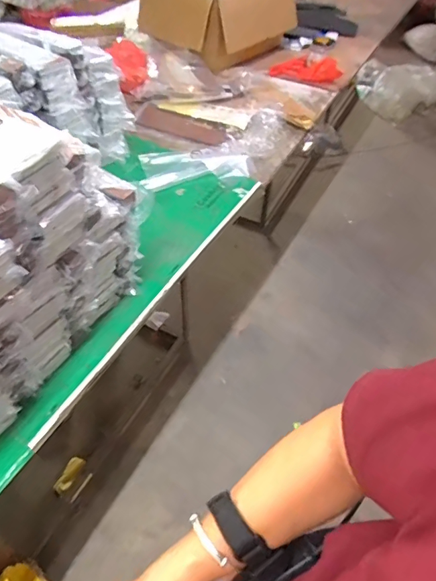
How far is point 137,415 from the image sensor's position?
141.5cm

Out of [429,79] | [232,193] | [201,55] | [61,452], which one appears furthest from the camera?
[429,79]

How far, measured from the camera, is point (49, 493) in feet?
3.94

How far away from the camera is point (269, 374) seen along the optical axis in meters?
1.55

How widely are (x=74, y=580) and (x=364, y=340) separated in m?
1.12

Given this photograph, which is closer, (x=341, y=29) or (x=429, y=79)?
(x=341, y=29)

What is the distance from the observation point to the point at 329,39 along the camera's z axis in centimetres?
149.3

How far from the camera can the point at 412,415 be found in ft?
0.78

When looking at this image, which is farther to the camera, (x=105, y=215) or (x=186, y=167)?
(x=186, y=167)

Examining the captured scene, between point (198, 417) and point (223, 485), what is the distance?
0.708 feet

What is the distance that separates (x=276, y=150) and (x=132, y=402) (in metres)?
0.88

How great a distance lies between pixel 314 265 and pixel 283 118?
57.6 cm

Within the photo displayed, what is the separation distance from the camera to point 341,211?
1.90 m

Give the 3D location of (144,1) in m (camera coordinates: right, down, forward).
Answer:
(-0.238, -0.940, 1.440)

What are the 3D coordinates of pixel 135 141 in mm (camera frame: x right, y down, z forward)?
(-233, -420, 1252)

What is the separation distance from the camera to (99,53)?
0.98 metres

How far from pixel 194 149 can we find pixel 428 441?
115.3cm

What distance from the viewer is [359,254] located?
1.66 m

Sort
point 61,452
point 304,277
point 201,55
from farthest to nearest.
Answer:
1. point 304,277
2. point 201,55
3. point 61,452

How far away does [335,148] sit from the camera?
2107 millimetres

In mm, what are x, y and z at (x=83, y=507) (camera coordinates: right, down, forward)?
(-369, 596, 1234)

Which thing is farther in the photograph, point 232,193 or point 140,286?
point 232,193

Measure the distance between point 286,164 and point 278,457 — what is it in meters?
1.86
